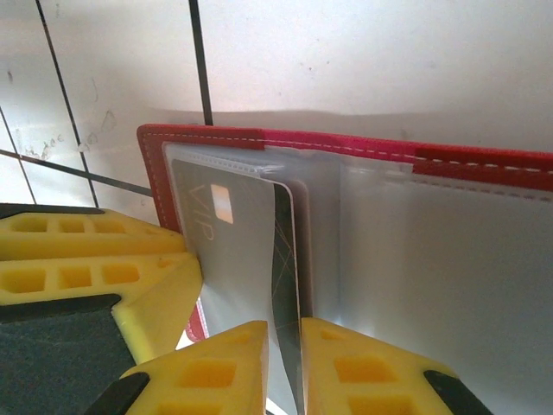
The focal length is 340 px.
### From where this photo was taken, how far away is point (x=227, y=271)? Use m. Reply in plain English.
Somewhere near 0.12 meters.

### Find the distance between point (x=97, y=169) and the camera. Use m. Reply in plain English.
About 0.17 meters.

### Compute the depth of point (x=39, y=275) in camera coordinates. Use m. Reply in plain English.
That's 0.09 meters.

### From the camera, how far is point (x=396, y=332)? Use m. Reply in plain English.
Roughly 0.09 meters from the viewpoint.

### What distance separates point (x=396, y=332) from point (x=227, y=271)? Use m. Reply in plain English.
Somewhere around 0.06 meters.

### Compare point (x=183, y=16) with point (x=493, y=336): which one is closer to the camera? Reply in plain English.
Point (x=493, y=336), by the look of it.

